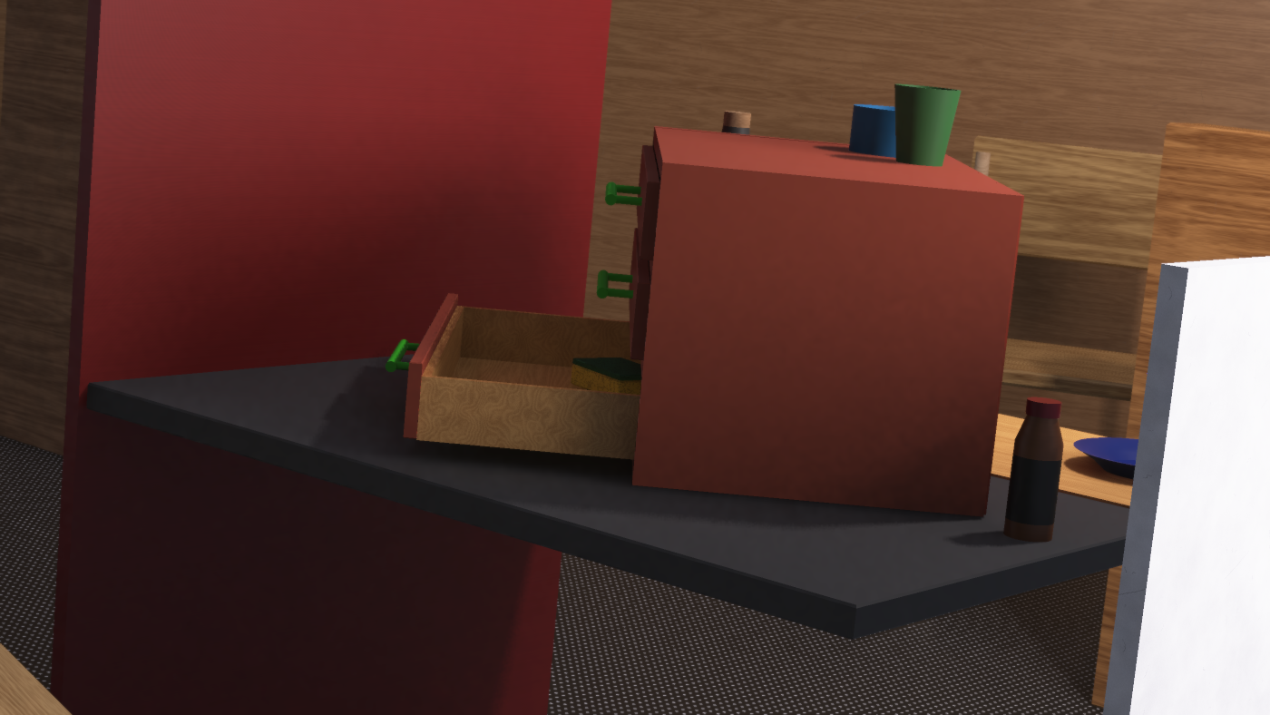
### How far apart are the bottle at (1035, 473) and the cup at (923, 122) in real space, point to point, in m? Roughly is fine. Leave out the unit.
0.5

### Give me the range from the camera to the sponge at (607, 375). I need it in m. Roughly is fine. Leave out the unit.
2.4

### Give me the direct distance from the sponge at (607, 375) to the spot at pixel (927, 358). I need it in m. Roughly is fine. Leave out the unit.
0.4

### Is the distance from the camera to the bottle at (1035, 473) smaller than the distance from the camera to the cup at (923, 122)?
yes

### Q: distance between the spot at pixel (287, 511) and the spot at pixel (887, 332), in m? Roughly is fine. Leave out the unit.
0.8

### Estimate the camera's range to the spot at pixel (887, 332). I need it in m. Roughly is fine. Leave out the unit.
2.1

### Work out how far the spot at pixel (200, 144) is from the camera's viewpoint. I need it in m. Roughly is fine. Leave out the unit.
2.4

